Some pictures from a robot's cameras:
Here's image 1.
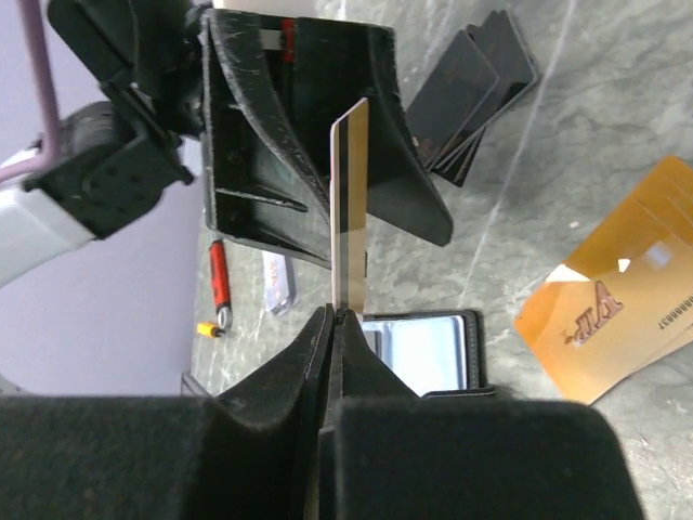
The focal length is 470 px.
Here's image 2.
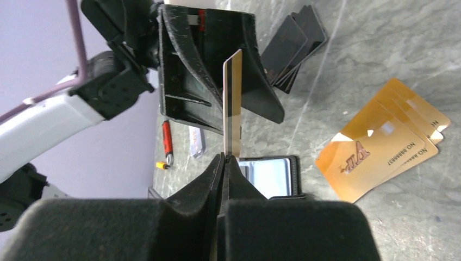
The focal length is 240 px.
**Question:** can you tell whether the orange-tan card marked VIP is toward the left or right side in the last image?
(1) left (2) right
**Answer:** 2

